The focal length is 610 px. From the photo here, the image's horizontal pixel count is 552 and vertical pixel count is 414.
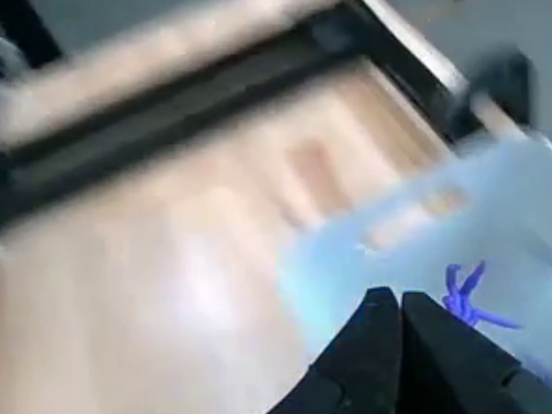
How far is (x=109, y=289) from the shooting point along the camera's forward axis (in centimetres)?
39.2

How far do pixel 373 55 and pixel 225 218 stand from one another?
6.74 inches

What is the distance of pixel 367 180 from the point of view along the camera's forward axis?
1.258 feet

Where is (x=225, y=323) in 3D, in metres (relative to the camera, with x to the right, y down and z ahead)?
(-0.027, 0.066, 0.348)

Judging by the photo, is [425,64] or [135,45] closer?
[425,64]

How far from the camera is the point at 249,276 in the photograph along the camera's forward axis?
0.364m

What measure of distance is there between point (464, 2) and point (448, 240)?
1.828 m

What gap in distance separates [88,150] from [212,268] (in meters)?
0.160

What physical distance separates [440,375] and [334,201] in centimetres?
31.1

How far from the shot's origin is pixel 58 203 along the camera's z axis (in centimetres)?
46.0

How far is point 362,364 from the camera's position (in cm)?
7.3

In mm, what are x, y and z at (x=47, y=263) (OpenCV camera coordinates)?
(-151, 38, 423)

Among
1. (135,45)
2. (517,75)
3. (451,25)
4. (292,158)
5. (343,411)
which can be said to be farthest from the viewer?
(451,25)

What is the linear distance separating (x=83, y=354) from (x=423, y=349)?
32.1 centimetres

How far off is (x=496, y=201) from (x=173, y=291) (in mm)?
200

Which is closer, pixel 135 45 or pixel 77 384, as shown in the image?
pixel 77 384

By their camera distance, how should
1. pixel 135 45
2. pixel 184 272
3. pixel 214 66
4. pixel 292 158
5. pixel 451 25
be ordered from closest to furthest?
pixel 184 272 → pixel 292 158 → pixel 214 66 → pixel 135 45 → pixel 451 25

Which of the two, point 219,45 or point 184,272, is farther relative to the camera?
point 219,45

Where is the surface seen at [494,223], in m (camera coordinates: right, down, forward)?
(0.107, 0.008, 0.284)

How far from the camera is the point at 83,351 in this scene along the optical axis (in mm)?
367

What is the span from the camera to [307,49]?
18.46 inches

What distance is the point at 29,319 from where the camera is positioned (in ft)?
1.300

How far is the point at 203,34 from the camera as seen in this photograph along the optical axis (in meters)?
0.541
